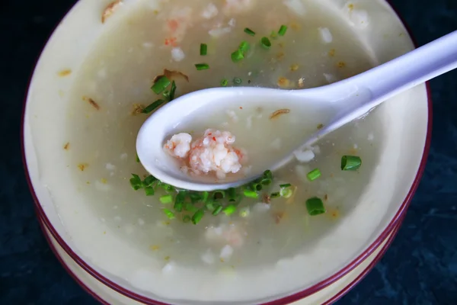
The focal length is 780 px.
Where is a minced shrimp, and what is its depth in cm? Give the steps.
Position in the image: (207, 152)
Edges: (164, 146), (245, 159)
Size in pixels = √((245 - 164)² + (159 - 146)²) = 82 px
Physical size ≈ 2.7 cm
Distance from the camera = focal length · physical size / size in pixels = 780 · 2.7 / 82 = 25.7 cm
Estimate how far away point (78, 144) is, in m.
0.272
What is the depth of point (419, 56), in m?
0.253
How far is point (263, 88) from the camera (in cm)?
26.5
